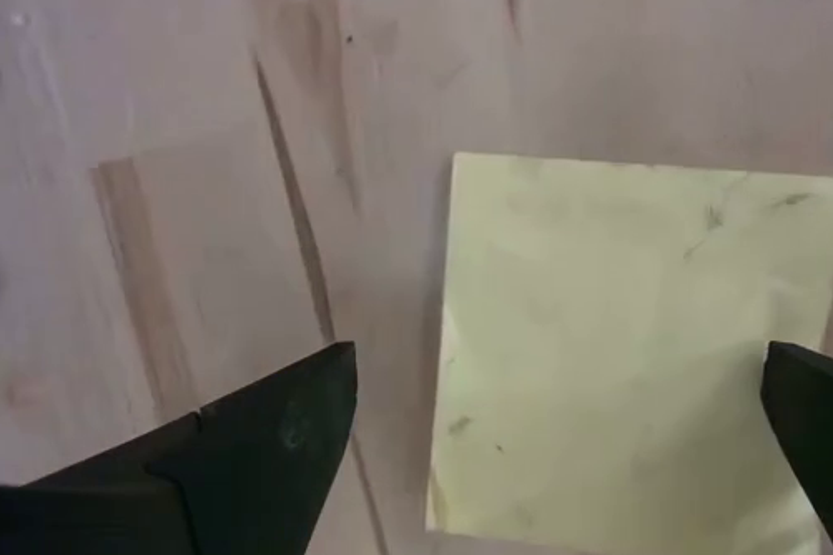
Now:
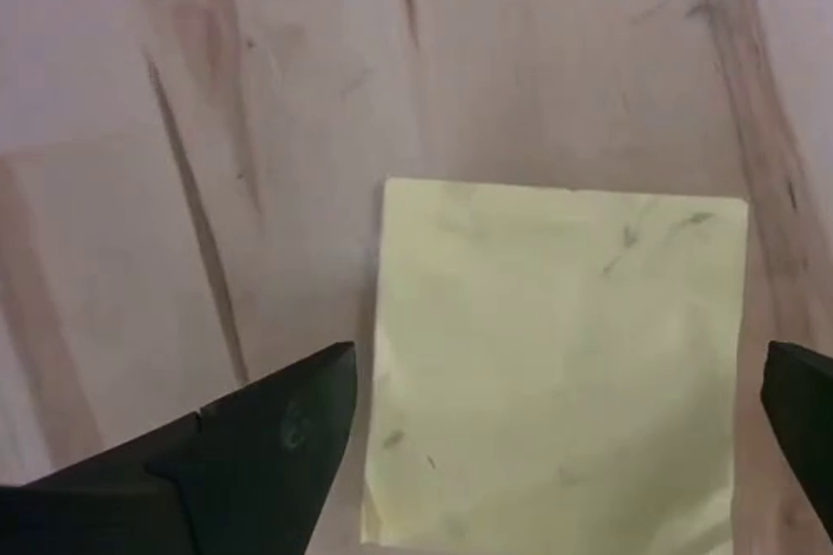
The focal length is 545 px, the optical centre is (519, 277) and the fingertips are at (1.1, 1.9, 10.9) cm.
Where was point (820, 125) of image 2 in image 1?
out of view
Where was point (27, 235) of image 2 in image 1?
[148, 231]
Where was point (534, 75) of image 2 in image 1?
[640, 57]
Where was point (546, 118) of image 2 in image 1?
[651, 102]
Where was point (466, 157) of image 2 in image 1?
[559, 141]
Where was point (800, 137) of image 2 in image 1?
out of view
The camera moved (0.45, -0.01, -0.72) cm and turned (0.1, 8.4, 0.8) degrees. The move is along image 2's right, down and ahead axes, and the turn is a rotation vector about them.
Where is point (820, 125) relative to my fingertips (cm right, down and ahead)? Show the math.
Match in image 1: out of view, so can't triangulate
Estimated depth: about 12.2 cm
Right of the camera = (x - centre x) * depth / focal length = (820 - 519) * 12.2 / 545 = 6.7 cm
Down from the camera = (y - centre y) * depth / focal length = (125 - 277) * 12.2 / 545 = -3.4 cm
From the fingertips = (right, down, depth) - fingertips = (6.7, -3.4, 12.2) - (1.1, 1.9, 10.9) = (5.6, -5.3, 1.3) cm
Between the fingers? no
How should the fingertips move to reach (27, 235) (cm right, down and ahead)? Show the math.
Match in image 1: (148, 231)
Lens distortion: small
Corrected for the turn = (148, 231) rotated by (-0.1, -8.4, -0.8) degrees = (16, 233)
Shift in x = 16 - 27 = -11 px
Pixels from centre = 16 - 519 = -503 px
Depth = (focal length * move right - pixels from centre * move ahead) / shift = (545 * 0.45 - (-503) * (-0.72)) / (-11) = (245.25 - 362.16) / (-11) = -116.91 / (-11) = 10.6 cm
Right of the camera = (x - centre x) * depth / focal length = (27 - 519) * 10.6 / 545 = -9.6 cm
Down from the camera = (y - centre y) * depth / focal length = (235 - 277) * 10.6 / 545 = -0.8 cm
From the fingertips = (right, down, depth) - fingertips = (-9.6, -0.8, 10.6) - (1.1, 1.9, 10.9) = (-10.7, -2.7, -0.3) cm
Between the fingers? no
